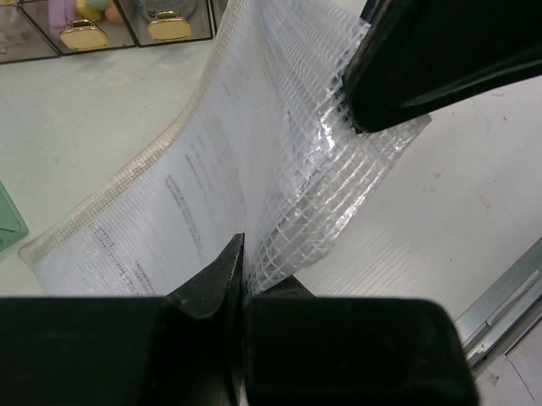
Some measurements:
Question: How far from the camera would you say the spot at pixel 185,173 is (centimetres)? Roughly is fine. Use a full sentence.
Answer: The camera sees the spot at pixel 185,173 at a depth of 30 centimetres.

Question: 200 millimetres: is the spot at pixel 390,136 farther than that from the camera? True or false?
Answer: False

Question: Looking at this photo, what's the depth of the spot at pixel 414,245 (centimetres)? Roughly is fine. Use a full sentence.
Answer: The spot at pixel 414,245 is at a depth of 31 centimetres.

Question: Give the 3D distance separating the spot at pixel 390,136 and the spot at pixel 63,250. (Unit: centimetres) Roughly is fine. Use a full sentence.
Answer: Measured point to point, the spot at pixel 390,136 and the spot at pixel 63,250 are 31 centimetres apart.

